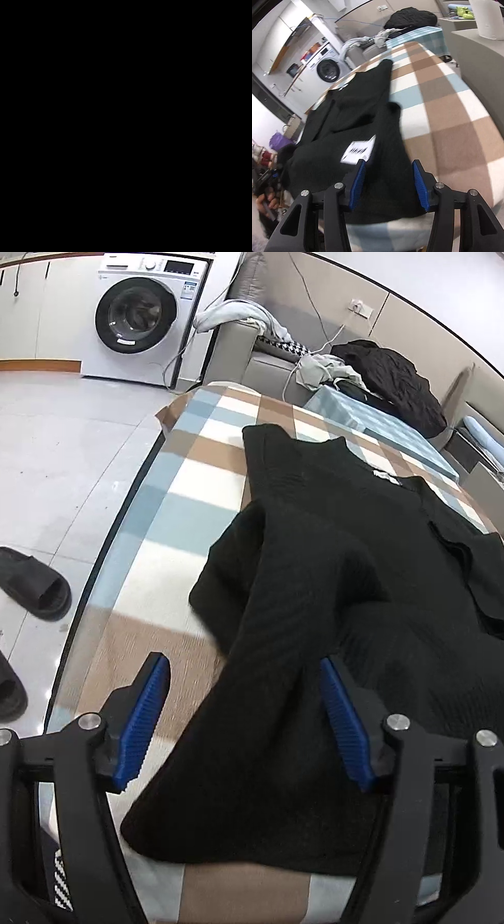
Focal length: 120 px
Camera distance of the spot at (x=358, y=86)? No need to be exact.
The depth is 37 cm.
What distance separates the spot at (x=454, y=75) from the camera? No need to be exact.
It's about 20 cm away.
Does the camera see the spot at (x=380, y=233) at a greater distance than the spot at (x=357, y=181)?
yes
